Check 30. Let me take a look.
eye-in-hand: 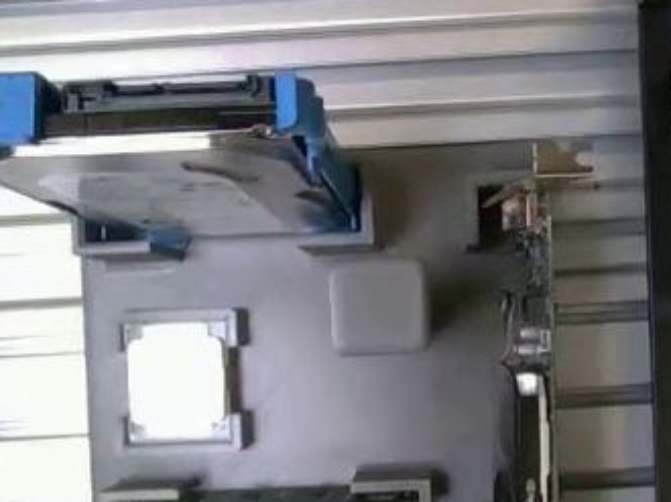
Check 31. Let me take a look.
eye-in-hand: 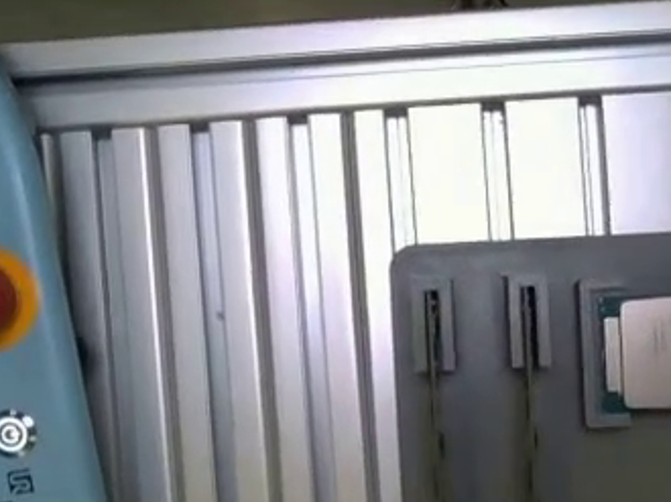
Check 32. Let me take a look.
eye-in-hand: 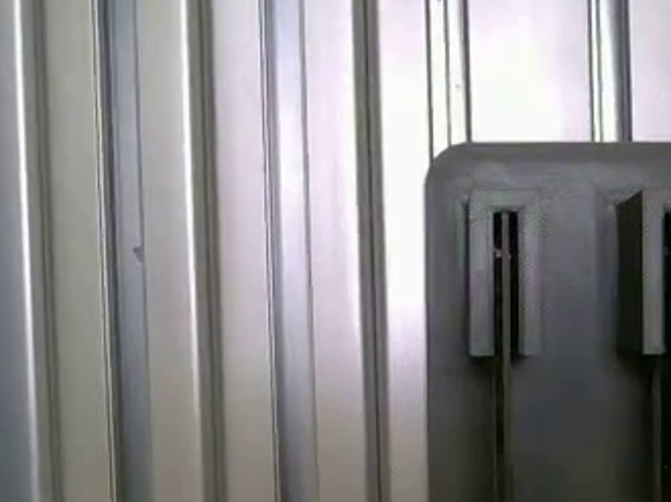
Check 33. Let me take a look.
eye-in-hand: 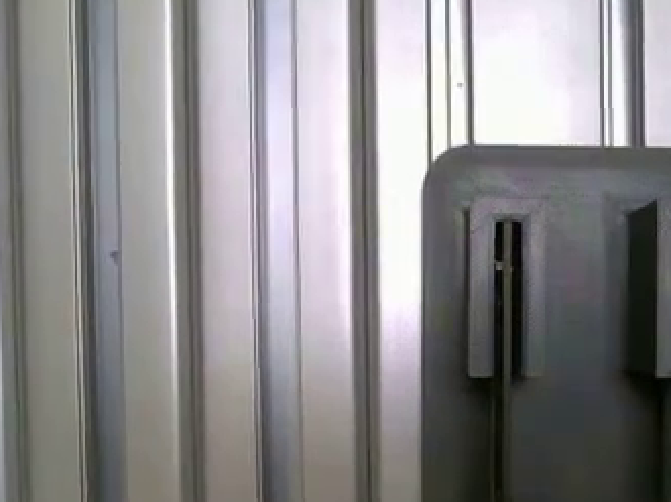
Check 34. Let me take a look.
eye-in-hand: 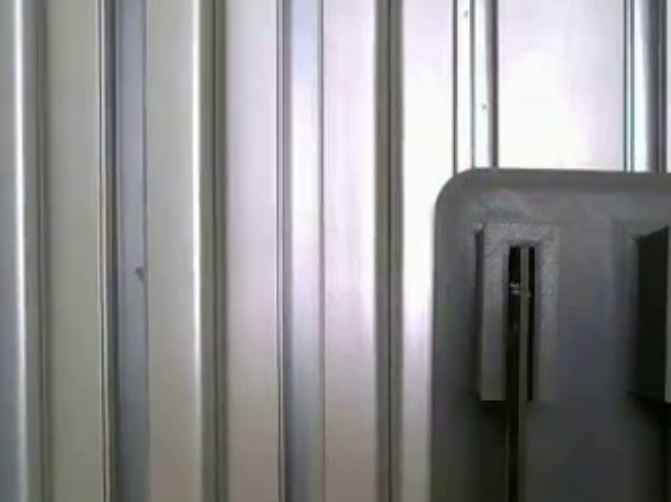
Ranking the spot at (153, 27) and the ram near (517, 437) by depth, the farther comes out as the spot at (153, 27).
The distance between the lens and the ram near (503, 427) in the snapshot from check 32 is 7.0 inches.
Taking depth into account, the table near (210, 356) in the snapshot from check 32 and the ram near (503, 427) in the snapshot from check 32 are 2.9 inches apart.
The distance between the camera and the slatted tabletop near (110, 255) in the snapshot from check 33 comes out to 7.5 inches.
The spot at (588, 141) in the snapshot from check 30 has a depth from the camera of 14.6 inches.
